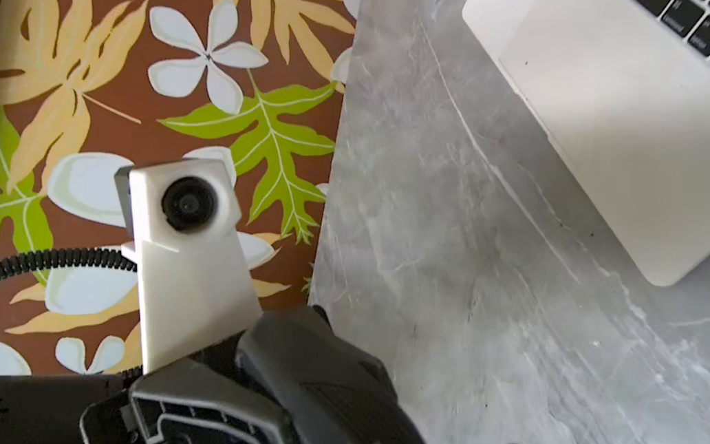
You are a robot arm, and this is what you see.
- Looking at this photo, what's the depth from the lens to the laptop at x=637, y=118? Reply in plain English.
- Seen from the camera, the laptop at x=637, y=118 lies at a depth of 0.245 meters.
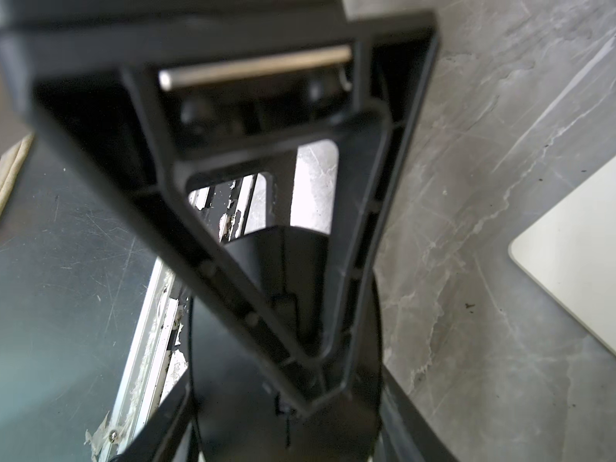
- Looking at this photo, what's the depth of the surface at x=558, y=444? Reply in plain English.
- Seen from the camera, the surface at x=558, y=444 lies at a depth of 0.175 meters.
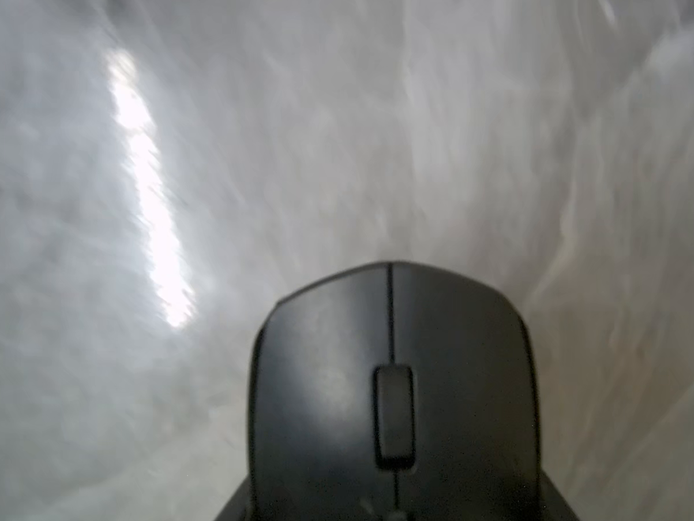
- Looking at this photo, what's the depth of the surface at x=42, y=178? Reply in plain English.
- Seen from the camera, the surface at x=42, y=178 lies at a depth of 0.126 meters.
